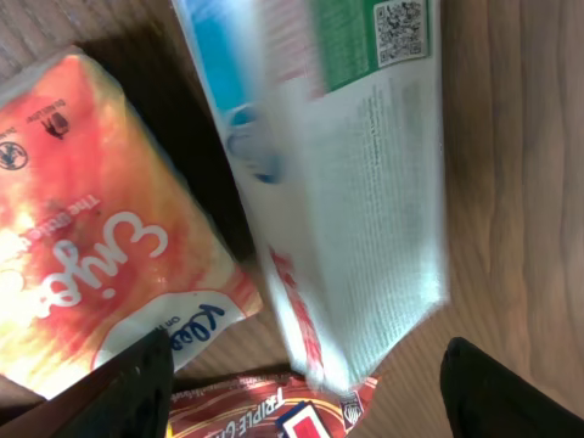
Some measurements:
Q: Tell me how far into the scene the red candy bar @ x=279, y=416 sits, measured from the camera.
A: The depth is 14.2 cm.
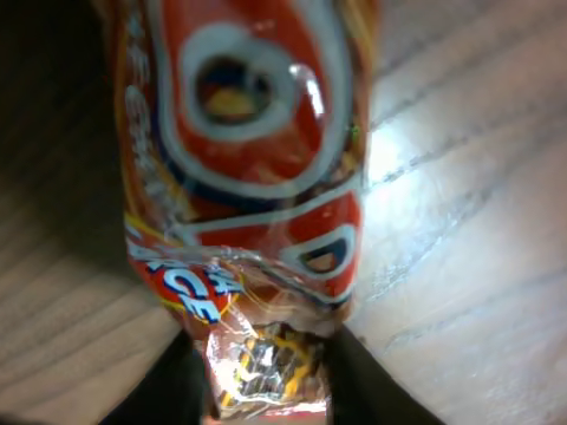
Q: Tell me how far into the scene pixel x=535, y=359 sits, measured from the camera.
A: The depth is 14.9 cm.
